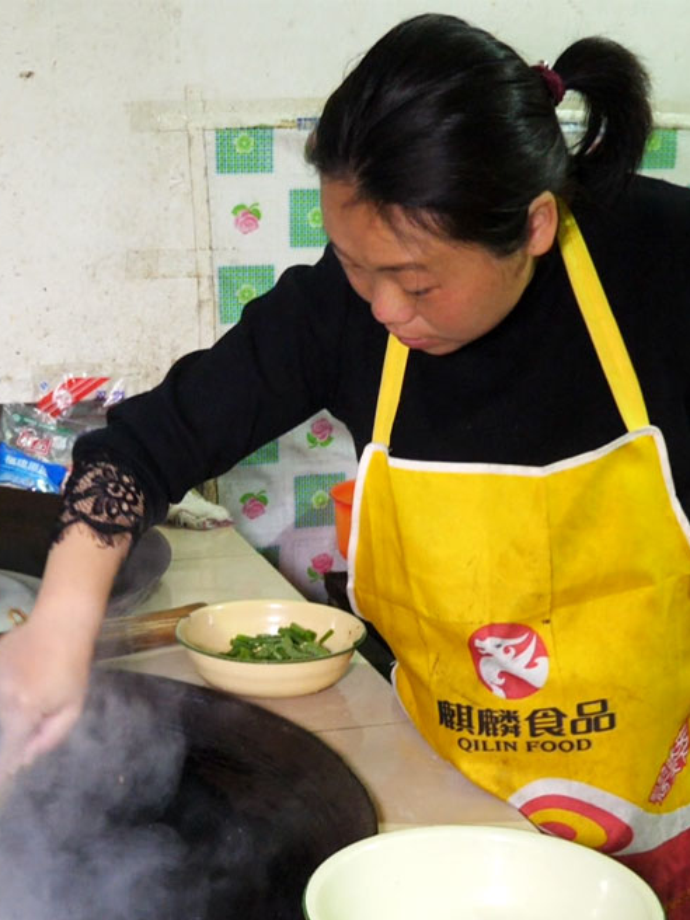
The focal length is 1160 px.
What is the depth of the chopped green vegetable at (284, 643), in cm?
159.8
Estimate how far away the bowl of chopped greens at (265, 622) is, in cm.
160.8
